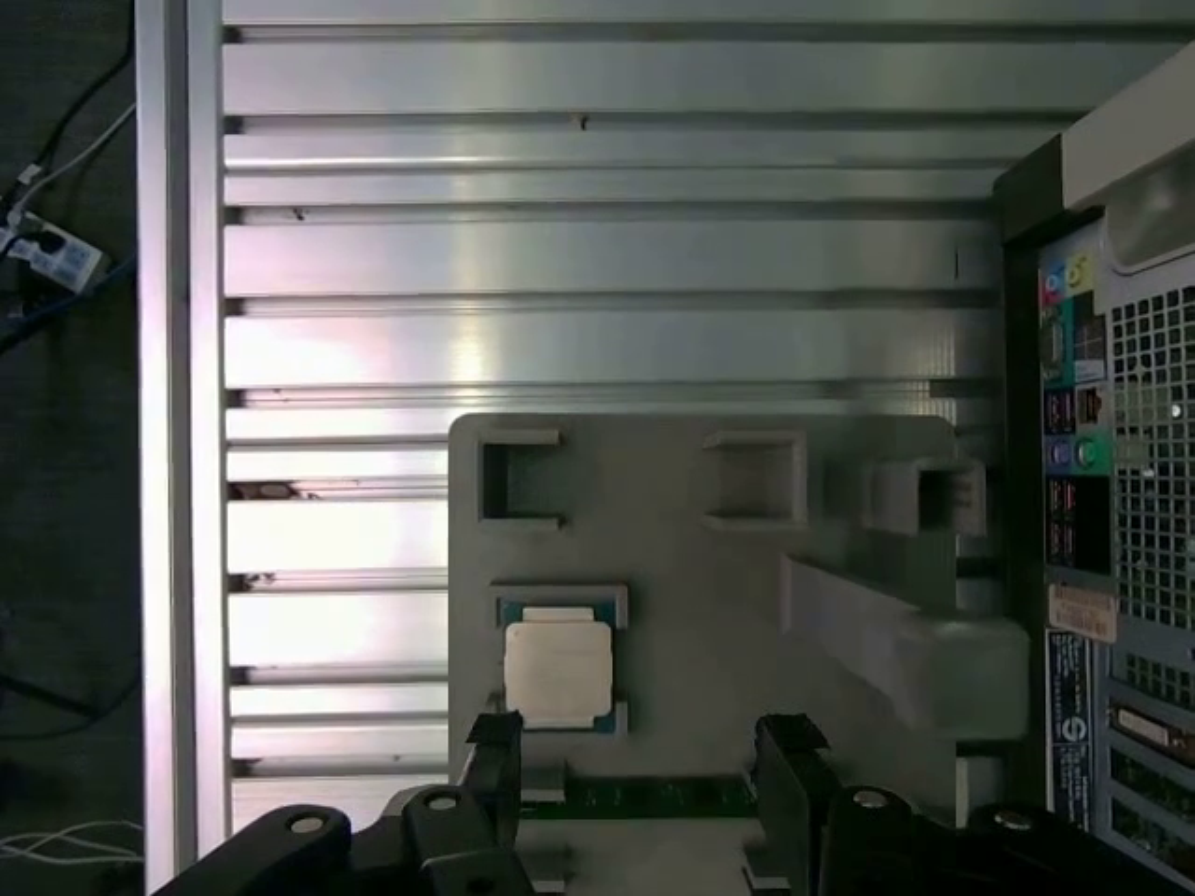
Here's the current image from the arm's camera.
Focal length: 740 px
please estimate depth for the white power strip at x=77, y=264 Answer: 108.8 centimetres
